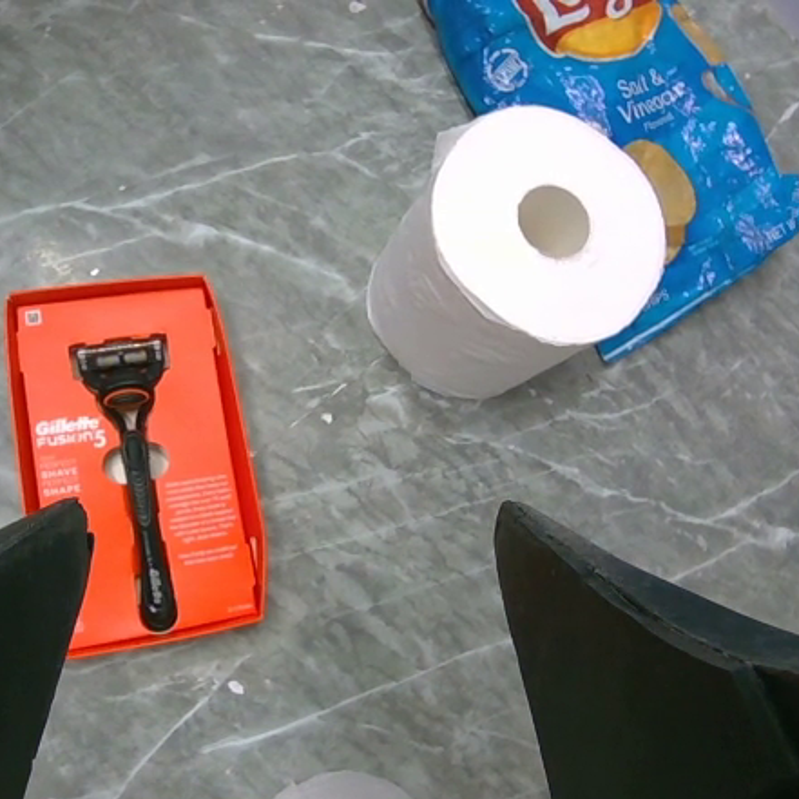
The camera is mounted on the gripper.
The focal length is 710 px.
Sideways, where's the razor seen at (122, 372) compared to the fingertips?
A) left by 8.9 cm
B) right by 8.9 cm
A) left by 8.9 cm

How far from the tips of my gripper is the blue chip bag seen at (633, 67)?
A) 40.6 cm
B) 171.9 cm
C) 65.7 cm
D) 106.3 cm
A) 40.6 cm

Determine whether the white roll seen at (528, 254) is positioned to the right of the gripper in the frame.
A) Yes
B) No
A) Yes

Robot, how far forward along the tool axis is the white roll seen at (528, 254) from your fingertips?
A) 17.2 cm
B) 24.9 cm
C) 11.8 cm
A) 17.2 cm

